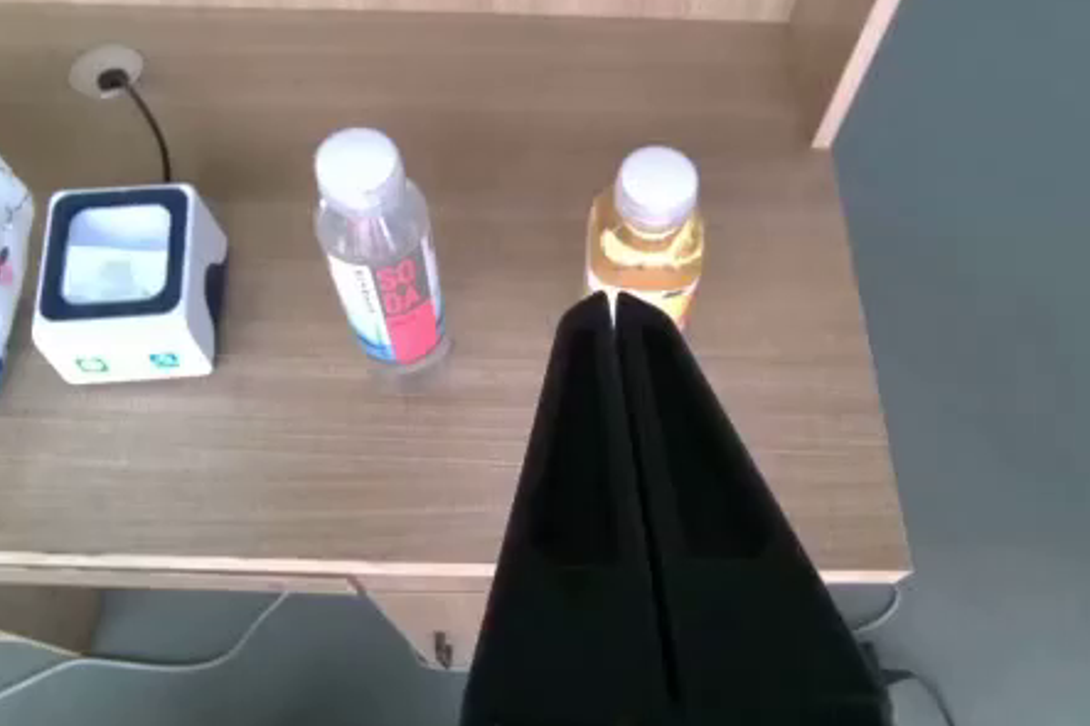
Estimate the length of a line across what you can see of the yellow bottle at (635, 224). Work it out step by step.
Physical size: about 6.1 cm
Endpoints: (592, 210), (704, 247)
Apparent size = sqrt((704 - 592)^2 + (247 - 210)^2) = 118 px
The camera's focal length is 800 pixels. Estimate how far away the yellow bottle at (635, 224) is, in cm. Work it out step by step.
Distance from the camera = focal length * physical size / apparent size = 800 * 6.1 / 118 = 41.4 cm
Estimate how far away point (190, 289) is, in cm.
50.6
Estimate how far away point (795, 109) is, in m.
0.669
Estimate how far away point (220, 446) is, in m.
0.517
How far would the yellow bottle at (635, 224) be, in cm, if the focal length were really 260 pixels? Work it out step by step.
Distance from the camera = focal length * physical size / apparent size = 260 * 6.1 / 118 = 13.4 cm
